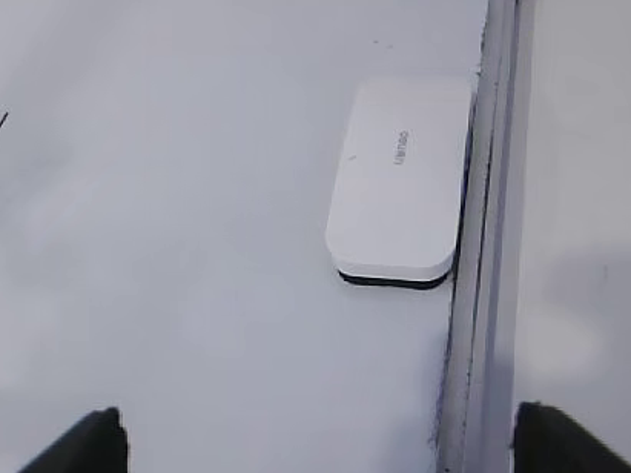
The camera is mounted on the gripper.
width of the white eraser at (392, 226) in scene:
2.5 in
